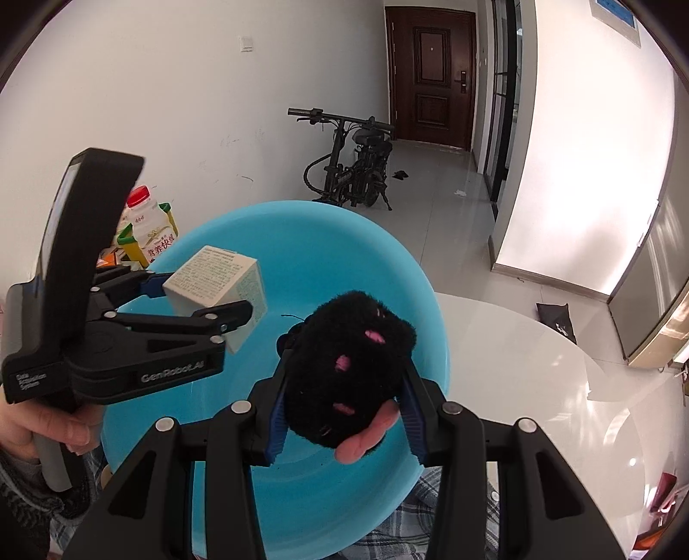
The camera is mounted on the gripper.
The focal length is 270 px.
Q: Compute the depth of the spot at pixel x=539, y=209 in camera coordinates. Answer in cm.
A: 107.3 cm
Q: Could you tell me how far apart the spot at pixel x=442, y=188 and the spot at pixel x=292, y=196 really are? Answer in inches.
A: 61.2 in
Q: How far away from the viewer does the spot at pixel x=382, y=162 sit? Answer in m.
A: 1.717 m
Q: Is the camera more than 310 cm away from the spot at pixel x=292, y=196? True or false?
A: False
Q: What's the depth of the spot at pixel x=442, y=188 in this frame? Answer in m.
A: 2.310 m
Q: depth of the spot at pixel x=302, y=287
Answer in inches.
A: 10.5 in
